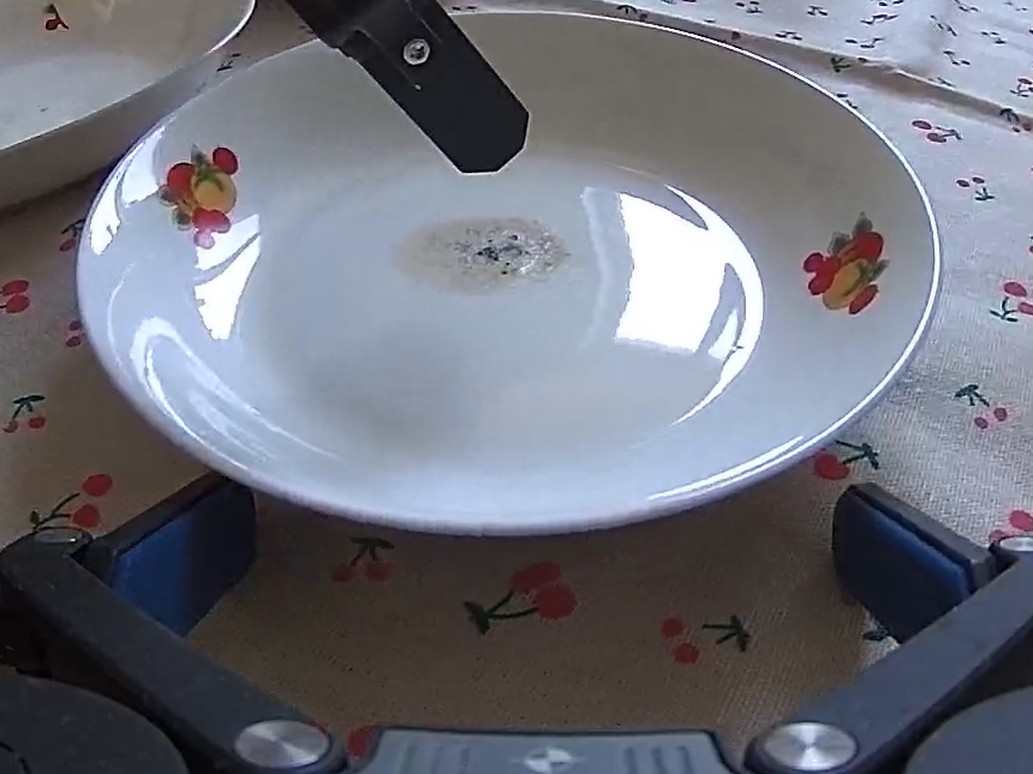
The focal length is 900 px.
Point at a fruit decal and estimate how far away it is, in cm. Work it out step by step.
Position in the image: (848, 271)
Edges: (818, 296), (885, 243)
Apparent size = sqrt((885 - 818)**2 + (296 - 243)**2) = 85 px
Actual size ~ 1.9 cm
Depth = focal length * actual size / apparent size = 900 * 1.9 / 85 = 20.1 cm
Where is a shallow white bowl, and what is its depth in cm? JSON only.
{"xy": [587, 336], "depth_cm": 18.9}
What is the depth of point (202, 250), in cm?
19.8
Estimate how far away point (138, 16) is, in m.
0.320
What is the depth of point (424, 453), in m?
0.163
